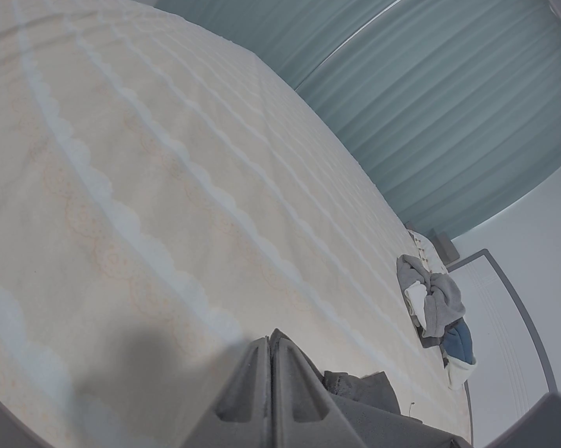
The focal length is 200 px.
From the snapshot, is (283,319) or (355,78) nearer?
(283,319)

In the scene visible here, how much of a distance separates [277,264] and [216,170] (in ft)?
0.323

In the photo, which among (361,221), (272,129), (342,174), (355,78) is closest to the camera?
(272,129)

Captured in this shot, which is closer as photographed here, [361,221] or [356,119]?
[361,221]

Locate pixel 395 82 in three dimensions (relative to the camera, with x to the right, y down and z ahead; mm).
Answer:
(741, -917, 1064)

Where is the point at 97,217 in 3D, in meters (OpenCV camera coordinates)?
(-0.097, -0.005, 0.084)

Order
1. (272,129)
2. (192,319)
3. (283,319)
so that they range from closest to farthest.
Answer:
(192,319), (283,319), (272,129)

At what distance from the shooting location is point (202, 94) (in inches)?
9.32

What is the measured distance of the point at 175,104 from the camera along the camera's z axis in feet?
0.606

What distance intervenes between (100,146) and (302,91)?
1473 millimetres

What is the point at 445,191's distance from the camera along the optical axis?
4.188 feet

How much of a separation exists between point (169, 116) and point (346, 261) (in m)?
0.264

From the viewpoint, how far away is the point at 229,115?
0.841 ft

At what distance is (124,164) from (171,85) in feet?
0.519

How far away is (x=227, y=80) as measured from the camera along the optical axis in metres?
0.338

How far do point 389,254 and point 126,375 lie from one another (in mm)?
540

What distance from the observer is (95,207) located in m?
0.085

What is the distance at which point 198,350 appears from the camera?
0.086 metres

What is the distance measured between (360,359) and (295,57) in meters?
1.608

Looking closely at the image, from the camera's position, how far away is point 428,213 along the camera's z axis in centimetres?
139.8

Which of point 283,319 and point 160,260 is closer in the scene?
point 160,260

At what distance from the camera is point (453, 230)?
1.382m

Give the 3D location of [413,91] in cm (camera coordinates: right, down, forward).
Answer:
(86.0, -86.6, 105.2)
